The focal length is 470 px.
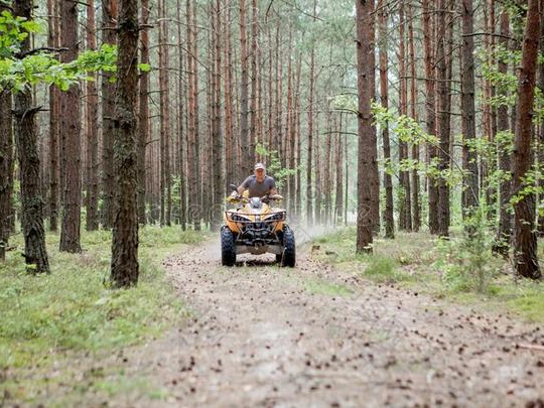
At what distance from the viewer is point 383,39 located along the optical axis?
16.3 m

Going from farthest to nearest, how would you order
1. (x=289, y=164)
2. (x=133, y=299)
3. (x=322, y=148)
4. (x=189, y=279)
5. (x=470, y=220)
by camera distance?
(x=322, y=148)
(x=289, y=164)
(x=189, y=279)
(x=470, y=220)
(x=133, y=299)

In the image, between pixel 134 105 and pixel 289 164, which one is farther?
pixel 289 164

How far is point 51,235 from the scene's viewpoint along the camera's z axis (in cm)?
1828

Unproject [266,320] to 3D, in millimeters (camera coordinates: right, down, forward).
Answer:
(-70, 1471, 5976)

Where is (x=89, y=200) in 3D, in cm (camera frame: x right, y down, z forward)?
(-806, -13, 2082)

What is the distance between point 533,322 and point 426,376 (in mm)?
2824

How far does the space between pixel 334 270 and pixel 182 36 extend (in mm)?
24945

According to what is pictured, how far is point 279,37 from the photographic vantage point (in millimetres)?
33384

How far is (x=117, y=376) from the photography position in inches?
168

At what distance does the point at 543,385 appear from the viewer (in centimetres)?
417

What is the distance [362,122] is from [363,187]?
1631 mm

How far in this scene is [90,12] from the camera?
60.1 ft

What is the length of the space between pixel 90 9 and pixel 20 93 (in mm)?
11134

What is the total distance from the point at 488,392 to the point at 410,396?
74 centimetres

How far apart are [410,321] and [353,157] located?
5992 centimetres

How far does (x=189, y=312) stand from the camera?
21.2 ft

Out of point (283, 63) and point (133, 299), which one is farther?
point (283, 63)

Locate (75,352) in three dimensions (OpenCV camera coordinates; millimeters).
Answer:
(-2112, 1588, 5063)

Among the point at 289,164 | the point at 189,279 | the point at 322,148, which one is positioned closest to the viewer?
the point at 189,279

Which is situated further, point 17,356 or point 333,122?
point 333,122

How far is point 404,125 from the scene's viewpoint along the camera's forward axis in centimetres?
1069

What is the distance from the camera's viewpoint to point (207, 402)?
366 cm
